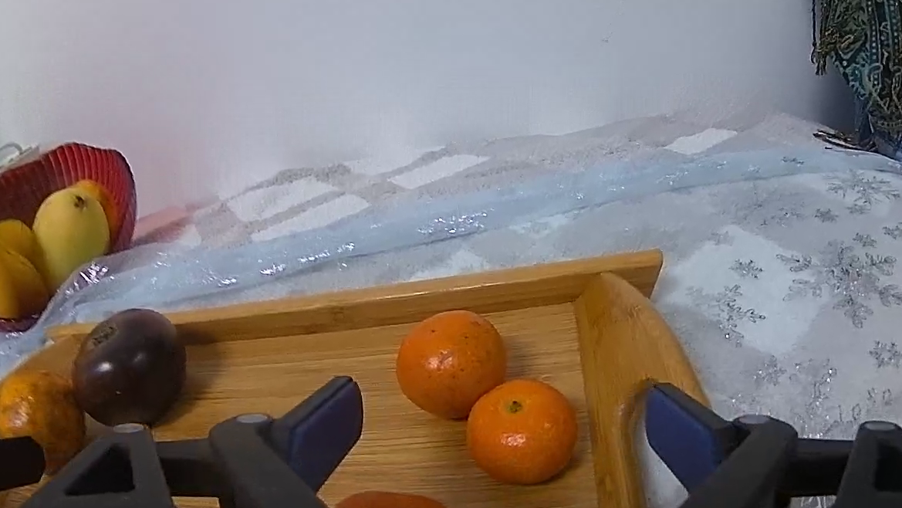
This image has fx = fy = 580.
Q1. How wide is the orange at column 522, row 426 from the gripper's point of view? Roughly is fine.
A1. That'd be about 4 centimetres.

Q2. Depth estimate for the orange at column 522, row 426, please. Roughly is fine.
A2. Around 18 centimetres.

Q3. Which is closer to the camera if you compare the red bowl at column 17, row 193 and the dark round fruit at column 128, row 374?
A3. The dark round fruit is nearer.

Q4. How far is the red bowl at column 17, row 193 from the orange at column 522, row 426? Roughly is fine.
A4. 59 centimetres

